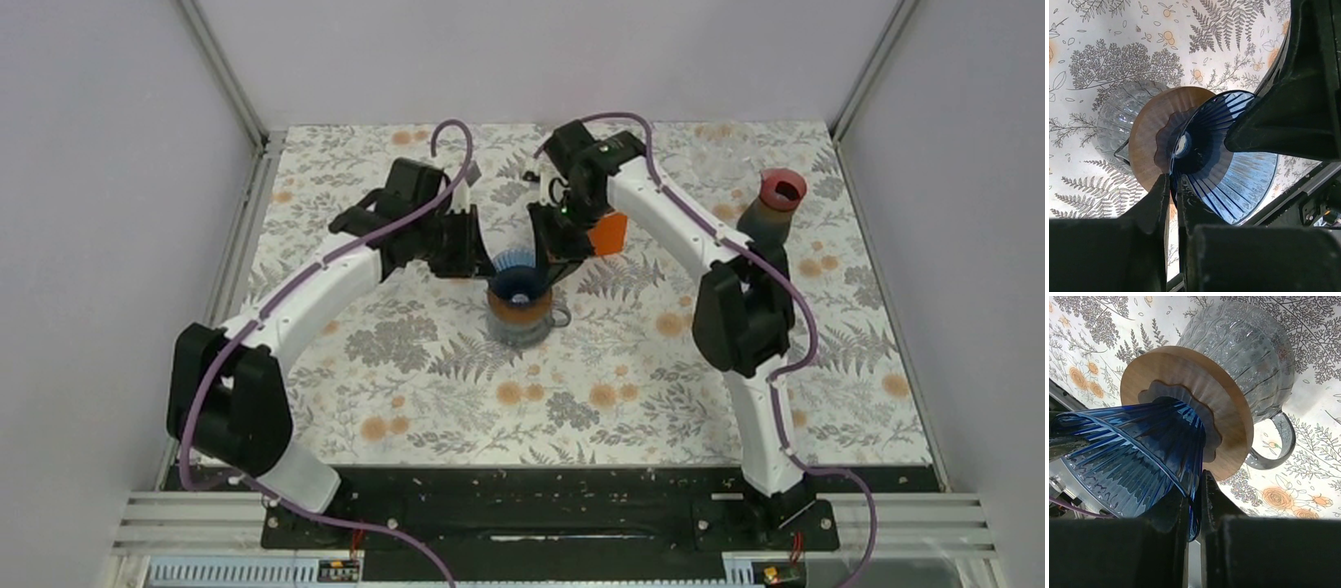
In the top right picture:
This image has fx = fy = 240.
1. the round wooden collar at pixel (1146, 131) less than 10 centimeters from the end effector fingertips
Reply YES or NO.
YES
